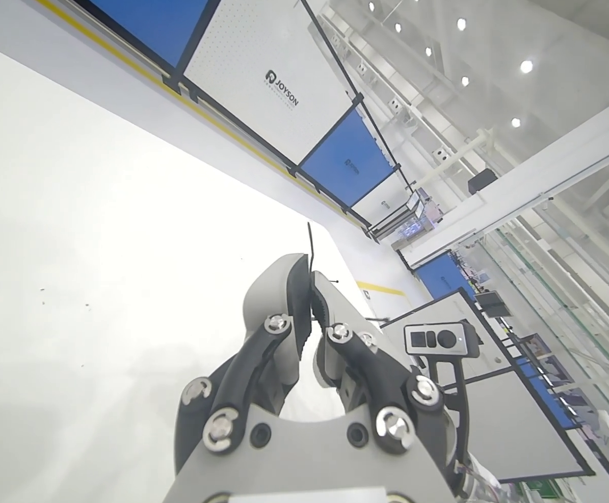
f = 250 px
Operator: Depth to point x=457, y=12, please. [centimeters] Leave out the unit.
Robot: 406.4
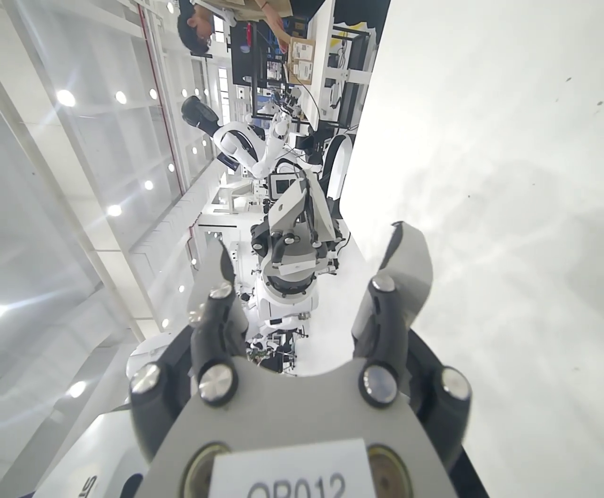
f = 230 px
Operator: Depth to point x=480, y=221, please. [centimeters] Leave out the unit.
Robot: 19.5
